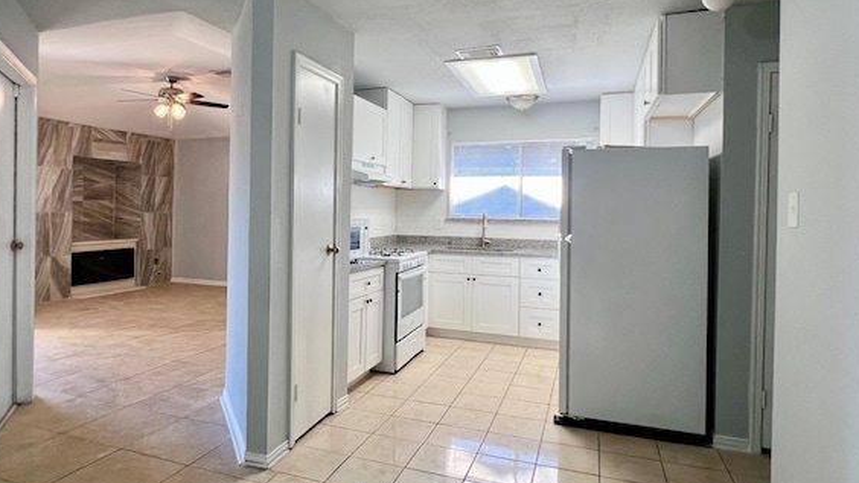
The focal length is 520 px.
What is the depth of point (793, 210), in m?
1.762
